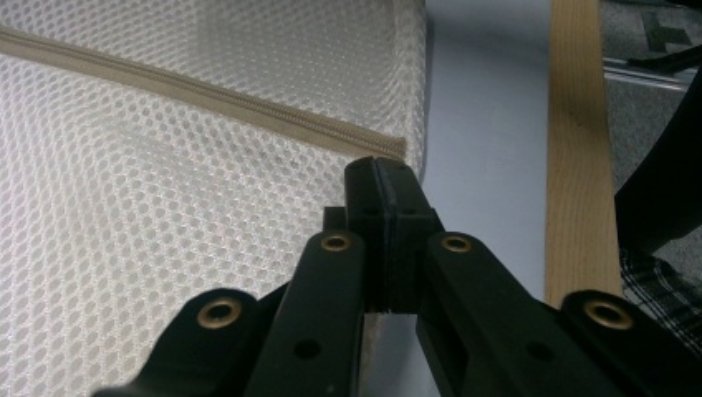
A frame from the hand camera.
Q: Looking at this photo, what's the depth of the surface at (x=326, y=71) in cm? Answer in a sentence.
A: Relative to the camera, the surface at (x=326, y=71) sits at a depth of 13.6 cm.
Q: How far into the scene is the surface at (x=234, y=255), counting from the camera in cm? Answer in a sentence.
A: From the lens, the surface at (x=234, y=255) is about 10.2 cm away.
Q: How far does the camera sit from the surface at (x=487, y=83) in cm? Answer in a sentence.
A: The camera sees the surface at (x=487, y=83) at a depth of 14.1 cm.
Q: Tell me the distance from the viewpoint to the surface at (x=126, y=262). In cm, please. Answer in a sentence.
A: From where the picture was taken, the surface at (x=126, y=262) is about 10.0 cm away.
Q: Calculate the distance from the surface at (x=73, y=207) to the surface at (x=168, y=207). In cm, please. Answer in a sentence.
A: The distance separating the surface at (x=73, y=207) and the surface at (x=168, y=207) is roughly 2.9 cm.
Q: Give the depth of the surface at (x=73, y=207) relative to the camera. In cm, please. Answer in a sentence.
A: The surface at (x=73, y=207) is at a depth of 10.8 cm.
Q: Compute the depth of the surface at (x=131, y=162) in camera coordinates. In cm, please. Answer in a sentence.
A: The surface at (x=131, y=162) sits 11.3 cm from the camera.
Q: Roughly how far is the surface at (x=131, y=162) from the surface at (x=234, y=255) in the actual scene in cm? Answer in a sentence.
A: The actual distance between the surface at (x=131, y=162) and the surface at (x=234, y=255) is close to 4.7 cm.
